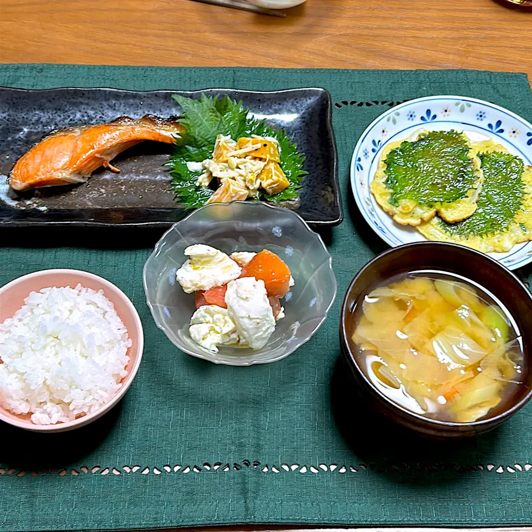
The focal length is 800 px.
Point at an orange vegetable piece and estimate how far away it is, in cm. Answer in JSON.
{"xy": [269, 272], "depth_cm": 53.2}
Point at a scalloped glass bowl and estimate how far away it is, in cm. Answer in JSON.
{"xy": [243, 238], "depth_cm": 56.5}
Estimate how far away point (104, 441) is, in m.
0.529
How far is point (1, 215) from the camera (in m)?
0.610
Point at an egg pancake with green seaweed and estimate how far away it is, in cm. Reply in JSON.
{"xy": [428, 178], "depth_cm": 63.0}
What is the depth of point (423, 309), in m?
0.526
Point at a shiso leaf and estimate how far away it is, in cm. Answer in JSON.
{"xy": [204, 141], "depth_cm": 65.1}
